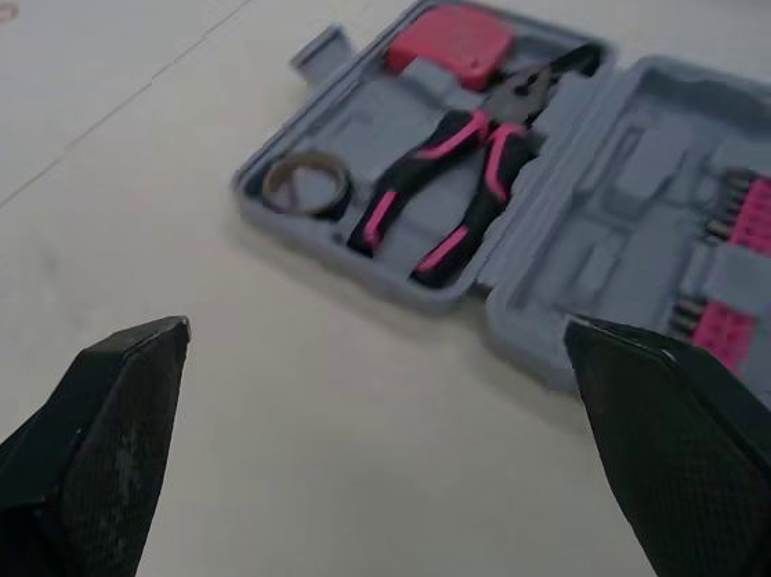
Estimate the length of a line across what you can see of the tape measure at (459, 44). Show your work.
Real size ≈ 6.0 cm
Endpoints: (401, 31), (505, 56)
Apparent size = sqrt((505 - 401)^2 + (56 - 31)^2) = 107 px
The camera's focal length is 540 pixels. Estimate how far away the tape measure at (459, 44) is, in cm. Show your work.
Distance from the camera = focal length * real size / apparent size = 540 * 6.0 / 107 = 30.3 cm
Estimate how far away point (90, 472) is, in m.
0.06
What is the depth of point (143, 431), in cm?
7.6
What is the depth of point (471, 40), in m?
0.30
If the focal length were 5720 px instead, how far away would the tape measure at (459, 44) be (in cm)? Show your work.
Distance from the camera = focal length * real size / apparent size = 5720 * 6.0 / 107 = 320.7 cm
